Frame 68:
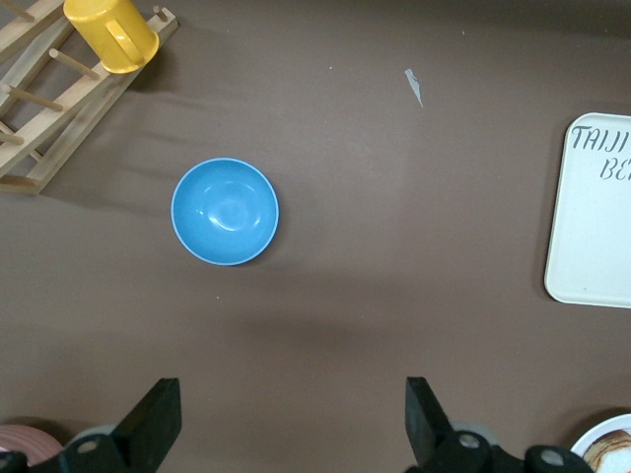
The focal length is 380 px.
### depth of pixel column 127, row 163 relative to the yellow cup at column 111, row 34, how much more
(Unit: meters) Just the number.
0.119

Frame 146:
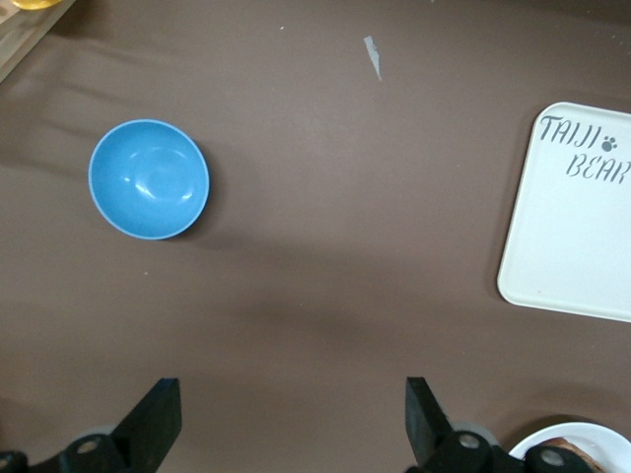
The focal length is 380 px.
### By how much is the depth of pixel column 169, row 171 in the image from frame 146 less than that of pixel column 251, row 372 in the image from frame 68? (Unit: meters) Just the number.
0.088

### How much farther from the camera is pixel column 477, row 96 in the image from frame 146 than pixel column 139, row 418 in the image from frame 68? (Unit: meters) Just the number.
0.360

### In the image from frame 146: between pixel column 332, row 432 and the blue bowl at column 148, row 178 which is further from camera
pixel column 332, row 432

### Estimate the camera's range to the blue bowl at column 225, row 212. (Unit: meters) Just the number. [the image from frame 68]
0.518

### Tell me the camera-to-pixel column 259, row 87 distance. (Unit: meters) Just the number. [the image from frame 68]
0.516

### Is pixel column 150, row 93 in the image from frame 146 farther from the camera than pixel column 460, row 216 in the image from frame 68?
No

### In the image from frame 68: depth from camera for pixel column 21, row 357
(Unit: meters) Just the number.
0.549

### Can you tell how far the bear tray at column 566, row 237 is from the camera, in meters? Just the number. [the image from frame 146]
0.506

